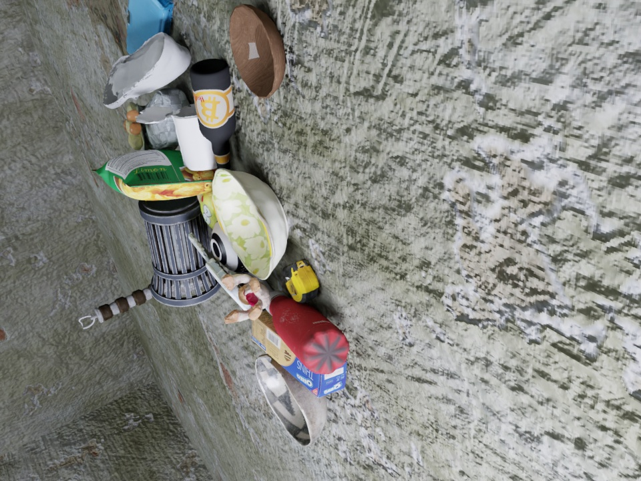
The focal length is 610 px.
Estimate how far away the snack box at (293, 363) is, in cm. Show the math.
Edge pixels: (251, 326), (344, 387)
Actual size ≈ 18.7 cm
Size in pixels = √((344 − 251)² + (387 − 326)²) = 111 px
Distance = focal length × actual size ÷ size in pixels = 610 × 18.7 ÷ 111 = 102.8 cm
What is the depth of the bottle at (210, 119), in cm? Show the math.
Edge pixels: (207, 59), (226, 168)
Actual size ≈ 17.4 cm
Size in pixels = √((226 − 207)² + (168 − 59)²) = 111 px
Distance = focal length × actual size ÷ size in pixels = 610 × 17.4 ÷ 111 = 95.6 cm
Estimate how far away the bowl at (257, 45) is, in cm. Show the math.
Edge pixels: (249, 4), (267, 97)
Actual size ≈ 11.9 cm
Size in pixels = √((267 − 249)² + (97 − 4)²) = 95 px
Distance = focal length × actual size ÷ size in pixels = 610 × 11.9 ÷ 95 = 76.4 cm
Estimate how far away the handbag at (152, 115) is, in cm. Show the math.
Edge pixels: (128, 105), (188, 105)
Actual size ≈ 11.4 cm
Size in pixels = 188 − 128 = 60 px
Distance = focal length × actual size ÷ size in pixels = 610 × 11.4 ÷ 60 = 115.9 cm
